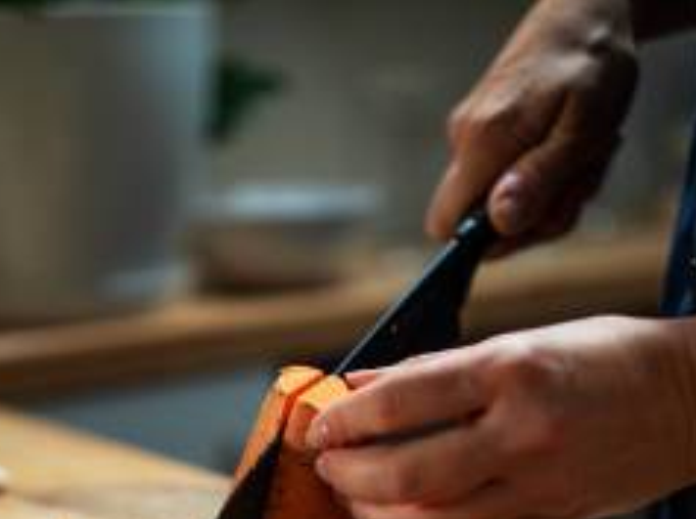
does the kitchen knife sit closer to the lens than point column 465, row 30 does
Yes
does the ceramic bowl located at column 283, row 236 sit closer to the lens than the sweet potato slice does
No
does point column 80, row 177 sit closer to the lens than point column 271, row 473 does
No
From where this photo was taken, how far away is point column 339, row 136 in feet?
6.8
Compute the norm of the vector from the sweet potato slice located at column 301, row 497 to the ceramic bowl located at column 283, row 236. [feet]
2.6
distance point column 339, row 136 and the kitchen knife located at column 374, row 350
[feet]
3.6
